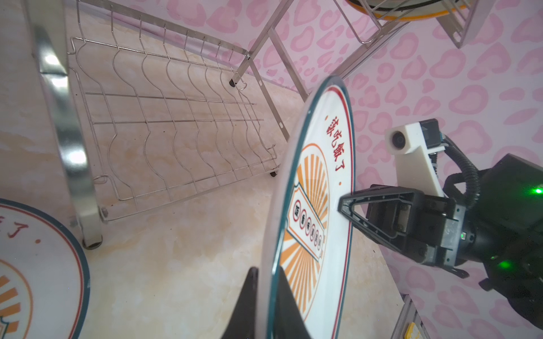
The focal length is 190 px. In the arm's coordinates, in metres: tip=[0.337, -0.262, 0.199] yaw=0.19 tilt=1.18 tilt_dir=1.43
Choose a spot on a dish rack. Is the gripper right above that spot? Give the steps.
Dish rack: at (125, 88)
Going straight down, the gripper lands at: (159, 297)
Gap right in the picture ≈ -0.122 m
Gap up in the picture ≈ 0.251 m
Picture right, in the arm's axes = (cos(yaw), sin(yaw)) = (cos(0.19), sin(0.19)) = (0.982, 0.189)
Picture up, in the arm's axes = (-sin(yaw), cos(yaw)) = (-0.189, 0.982)
Move = gap right × picture right + gap up × picture up = -0.122 × (0.982, 0.189) + 0.251 × (-0.189, 0.982) = (-0.167, 0.223) m
Target = tip + move = (0.337, -0.262) + (-0.167, 0.223) = (0.170, -0.039) m
Distance to move = √((-0.167)² + 0.223²) = 0.279 m
Lined up (within 0.02 m)? 0.279 ≥ 0.02, so no
